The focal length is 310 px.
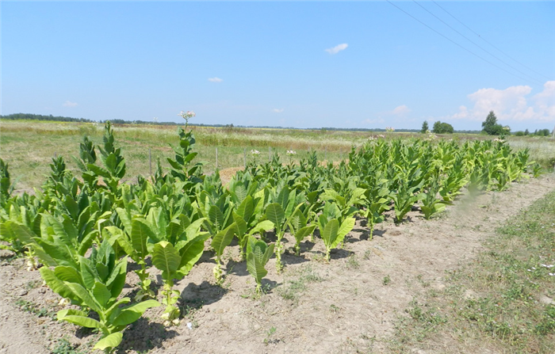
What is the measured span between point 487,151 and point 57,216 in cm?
1302

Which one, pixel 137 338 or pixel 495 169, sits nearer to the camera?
pixel 137 338

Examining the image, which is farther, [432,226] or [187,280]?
[432,226]

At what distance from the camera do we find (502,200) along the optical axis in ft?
26.7

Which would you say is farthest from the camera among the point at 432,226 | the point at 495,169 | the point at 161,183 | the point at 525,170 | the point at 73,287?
the point at 525,170

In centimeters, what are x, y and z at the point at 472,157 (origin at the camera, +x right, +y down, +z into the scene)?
(692, -70, 1109)

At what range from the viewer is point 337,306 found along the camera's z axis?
308cm

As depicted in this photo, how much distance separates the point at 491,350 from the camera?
2.62m

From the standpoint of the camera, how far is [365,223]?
6016 mm

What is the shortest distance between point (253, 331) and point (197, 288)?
3.05ft

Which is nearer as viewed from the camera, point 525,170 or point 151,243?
point 151,243

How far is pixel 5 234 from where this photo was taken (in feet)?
12.1

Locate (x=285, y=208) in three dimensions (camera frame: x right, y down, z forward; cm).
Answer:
(10, 43, 429)

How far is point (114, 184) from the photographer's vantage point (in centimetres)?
502

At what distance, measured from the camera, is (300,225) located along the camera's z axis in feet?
13.8

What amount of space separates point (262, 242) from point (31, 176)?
36.9 feet

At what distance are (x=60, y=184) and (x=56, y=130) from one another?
3869cm

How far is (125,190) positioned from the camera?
3998 millimetres

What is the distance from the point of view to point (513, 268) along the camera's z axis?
417cm

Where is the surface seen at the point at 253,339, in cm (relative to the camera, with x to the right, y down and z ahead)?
(-20, 136, 262)

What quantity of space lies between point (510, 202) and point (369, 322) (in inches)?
285

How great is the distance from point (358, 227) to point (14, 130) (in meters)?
41.5

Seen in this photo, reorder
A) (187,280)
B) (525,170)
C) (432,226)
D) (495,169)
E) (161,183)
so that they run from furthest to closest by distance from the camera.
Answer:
(525,170) → (495,169) → (432,226) → (161,183) → (187,280)
